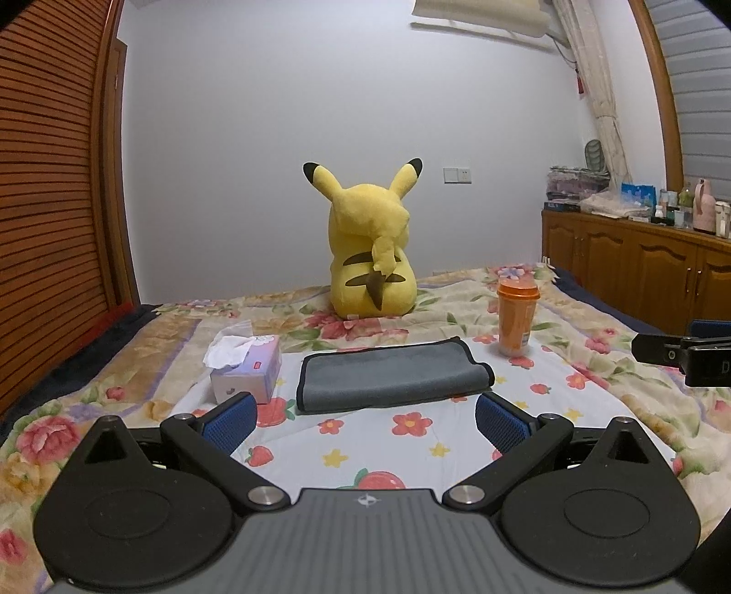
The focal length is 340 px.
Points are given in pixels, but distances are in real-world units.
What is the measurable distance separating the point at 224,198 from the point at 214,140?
1.166 ft

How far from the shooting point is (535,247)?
2.019m

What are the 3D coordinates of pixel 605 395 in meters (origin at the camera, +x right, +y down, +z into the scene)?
(0.378, 0.126, 0.439)

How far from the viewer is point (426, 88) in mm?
1630

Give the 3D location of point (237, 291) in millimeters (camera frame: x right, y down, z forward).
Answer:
(-762, -146, 1870)

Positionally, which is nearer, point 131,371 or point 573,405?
point 573,405

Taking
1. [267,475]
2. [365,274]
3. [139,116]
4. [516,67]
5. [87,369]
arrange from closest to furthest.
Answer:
[267,475]
[87,369]
[365,274]
[139,116]
[516,67]

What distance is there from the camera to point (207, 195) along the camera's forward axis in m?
1.669

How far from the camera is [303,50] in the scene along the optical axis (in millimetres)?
1465

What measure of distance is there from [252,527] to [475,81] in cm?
226.0

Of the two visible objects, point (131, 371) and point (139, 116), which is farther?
point (139, 116)

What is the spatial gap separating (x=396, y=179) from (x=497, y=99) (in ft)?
4.496

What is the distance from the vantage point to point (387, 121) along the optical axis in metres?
1.677

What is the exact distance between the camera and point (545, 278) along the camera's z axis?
44.33 inches

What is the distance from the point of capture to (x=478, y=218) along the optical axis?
1.921 m

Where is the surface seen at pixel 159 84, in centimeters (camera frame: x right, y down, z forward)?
(-125.1, -138.6, 137.8)

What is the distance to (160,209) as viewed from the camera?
1.643m

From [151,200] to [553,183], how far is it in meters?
2.447

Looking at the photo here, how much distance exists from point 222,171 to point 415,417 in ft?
5.734

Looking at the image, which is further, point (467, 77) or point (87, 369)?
point (467, 77)

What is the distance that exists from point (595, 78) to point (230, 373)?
92.80 inches

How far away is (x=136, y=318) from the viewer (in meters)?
0.840

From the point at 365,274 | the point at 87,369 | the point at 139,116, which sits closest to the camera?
the point at 87,369
